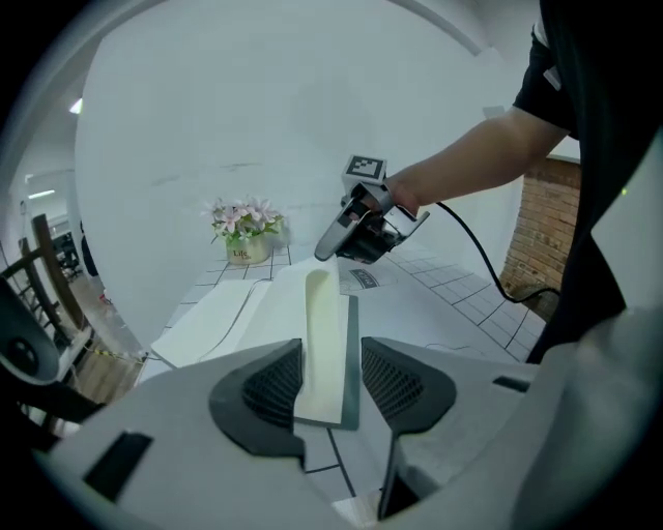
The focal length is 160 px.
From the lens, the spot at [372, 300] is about 30.0 centimeters away.
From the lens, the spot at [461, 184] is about 19.1 centimeters away.
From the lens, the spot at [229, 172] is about 42.6 centimeters away.
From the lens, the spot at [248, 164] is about 43.4 centimeters away.
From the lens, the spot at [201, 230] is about 46.9 centimeters away.
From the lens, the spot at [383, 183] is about 21.0 centimeters away.
